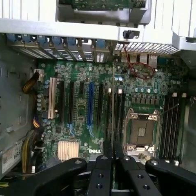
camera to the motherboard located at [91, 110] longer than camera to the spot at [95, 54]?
yes

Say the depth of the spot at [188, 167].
0.333m

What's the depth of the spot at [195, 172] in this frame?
0.311m

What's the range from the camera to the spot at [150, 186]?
0.074m

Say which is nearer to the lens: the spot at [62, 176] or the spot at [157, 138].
the spot at [62, 176]

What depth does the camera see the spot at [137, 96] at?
0.347m

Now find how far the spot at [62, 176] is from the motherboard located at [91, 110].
0.253m

